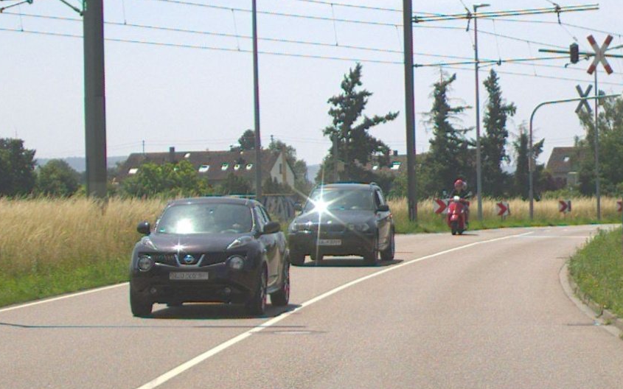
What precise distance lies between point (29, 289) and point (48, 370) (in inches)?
622

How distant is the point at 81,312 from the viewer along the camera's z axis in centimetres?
3435

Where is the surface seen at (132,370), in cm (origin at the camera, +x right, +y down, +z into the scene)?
(-166, 162, 2345)

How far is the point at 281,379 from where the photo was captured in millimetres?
22386

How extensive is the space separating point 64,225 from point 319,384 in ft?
92.2

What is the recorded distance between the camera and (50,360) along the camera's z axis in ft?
80.8

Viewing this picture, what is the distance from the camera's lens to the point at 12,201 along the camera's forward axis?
5307cm

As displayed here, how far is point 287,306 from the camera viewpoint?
112 ft

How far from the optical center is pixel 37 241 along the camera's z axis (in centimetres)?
4394

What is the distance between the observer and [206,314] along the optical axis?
3390 centimetres

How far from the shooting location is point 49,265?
145 ft

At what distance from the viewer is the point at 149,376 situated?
2253 cm

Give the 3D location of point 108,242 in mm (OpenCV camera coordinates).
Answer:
(-3931, 928, 49115)

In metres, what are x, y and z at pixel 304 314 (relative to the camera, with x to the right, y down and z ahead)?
(-0.09, 1.60, 33.67)
